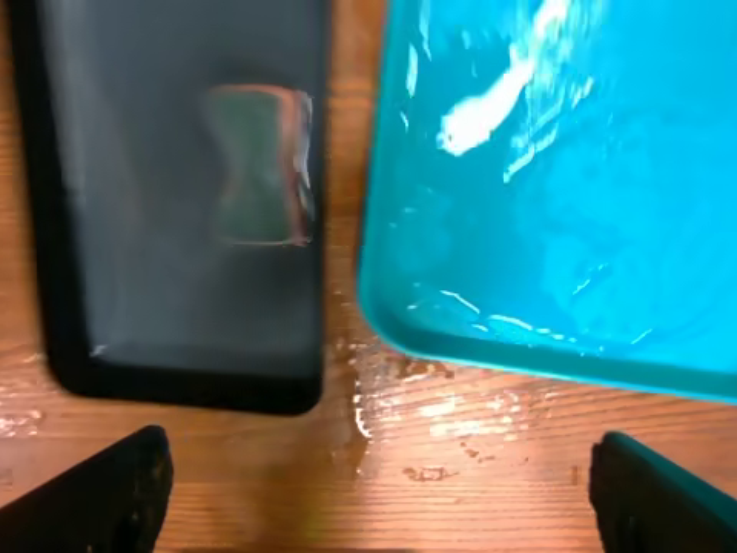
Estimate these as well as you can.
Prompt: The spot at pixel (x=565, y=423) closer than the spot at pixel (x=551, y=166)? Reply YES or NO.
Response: NO

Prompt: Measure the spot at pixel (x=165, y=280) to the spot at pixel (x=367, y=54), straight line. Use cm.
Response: About 19.7 centimeters apart.

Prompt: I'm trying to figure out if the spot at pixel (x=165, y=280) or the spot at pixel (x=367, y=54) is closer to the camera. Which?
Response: The spot at pixel (x=367, y=54) is nearer the lens.

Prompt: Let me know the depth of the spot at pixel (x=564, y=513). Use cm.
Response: I'd estimate 36.7 centimeters.

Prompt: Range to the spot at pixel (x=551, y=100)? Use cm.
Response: It's 28.4 centimeters away.

